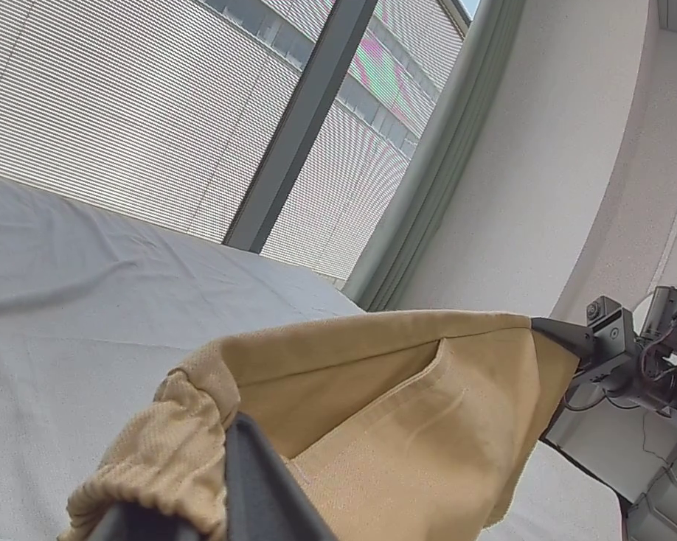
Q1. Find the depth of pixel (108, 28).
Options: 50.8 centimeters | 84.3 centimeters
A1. 84.3 centimeters

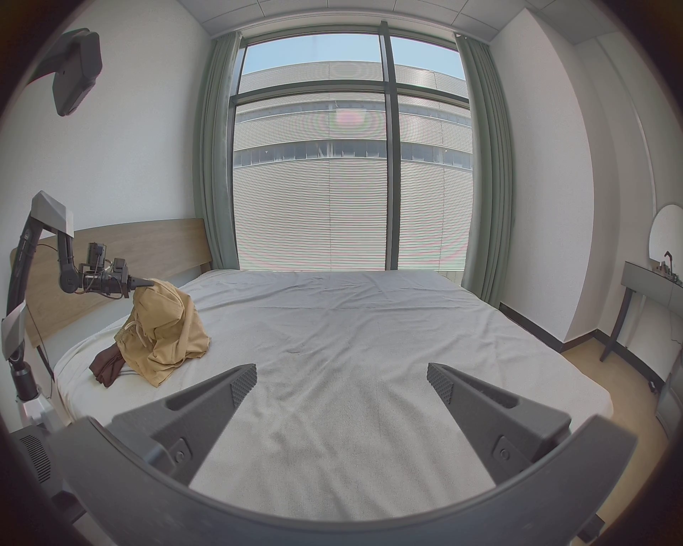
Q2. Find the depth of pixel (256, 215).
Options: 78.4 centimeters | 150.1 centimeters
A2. 150.1 centimeters

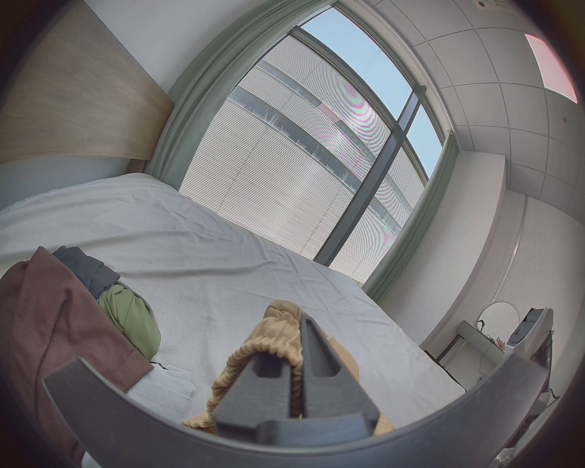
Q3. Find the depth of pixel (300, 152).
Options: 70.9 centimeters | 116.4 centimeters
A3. 116.4 centimeters

